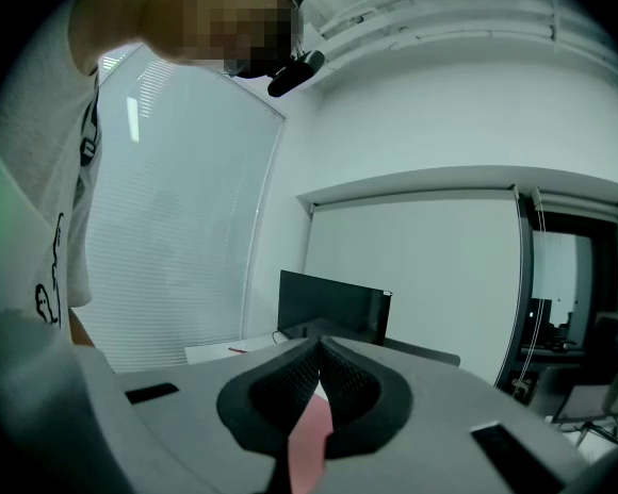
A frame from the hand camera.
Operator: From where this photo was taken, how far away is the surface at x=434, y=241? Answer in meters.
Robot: Depth: 0.698 meters.
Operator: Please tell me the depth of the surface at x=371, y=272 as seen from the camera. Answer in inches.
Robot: 34.9 inches.
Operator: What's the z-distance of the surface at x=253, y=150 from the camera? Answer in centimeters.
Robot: 103.1 centimeters or so.
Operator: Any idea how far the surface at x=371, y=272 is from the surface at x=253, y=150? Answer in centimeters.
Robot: The distance is about 113.9 centimeters.
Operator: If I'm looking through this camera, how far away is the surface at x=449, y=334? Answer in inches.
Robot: About 21.9 inches.
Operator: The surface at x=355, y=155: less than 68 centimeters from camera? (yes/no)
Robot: No
